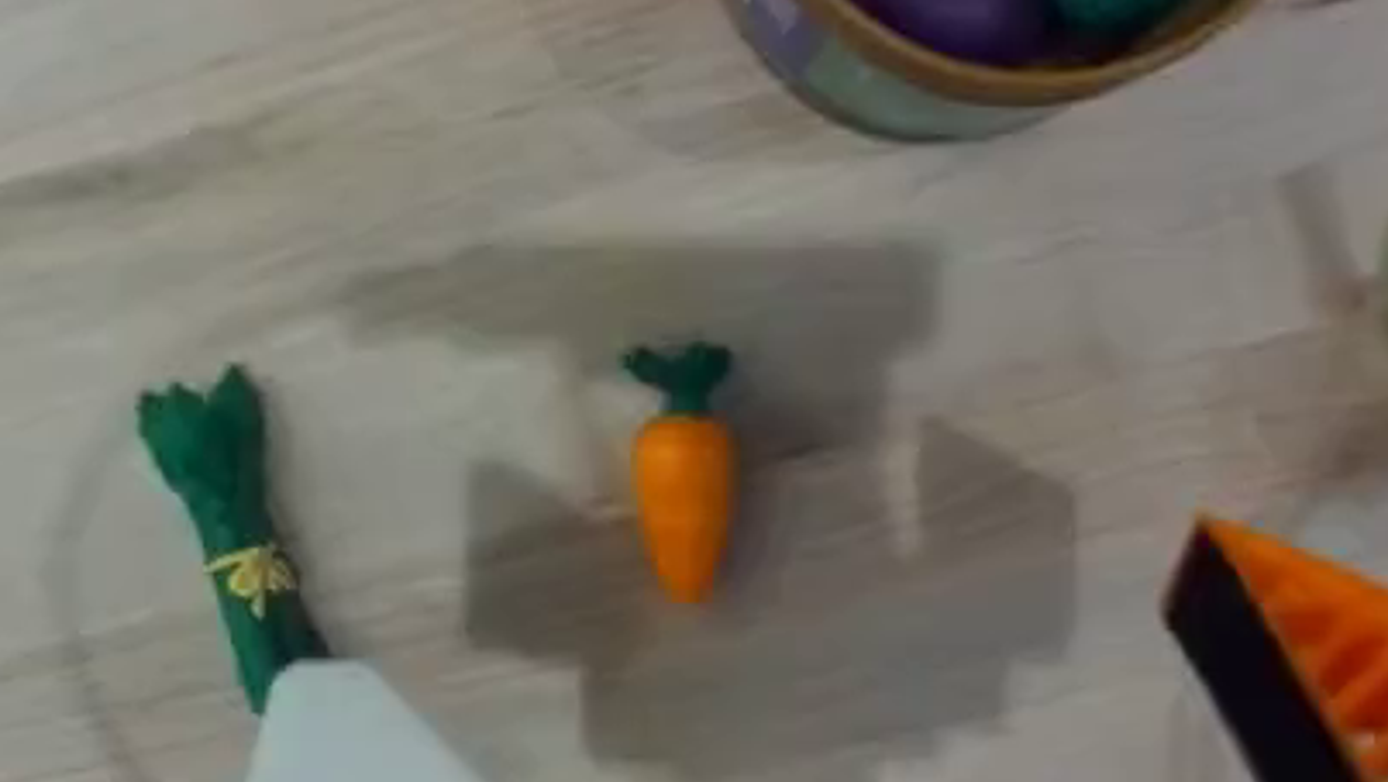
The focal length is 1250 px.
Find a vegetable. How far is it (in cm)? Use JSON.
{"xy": [680, 501], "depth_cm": 35.9}
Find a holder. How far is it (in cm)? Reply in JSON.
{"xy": [838, 74], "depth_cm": 33.7}
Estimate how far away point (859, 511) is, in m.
0.388
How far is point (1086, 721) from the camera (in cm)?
38.8
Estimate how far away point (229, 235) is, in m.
0.389
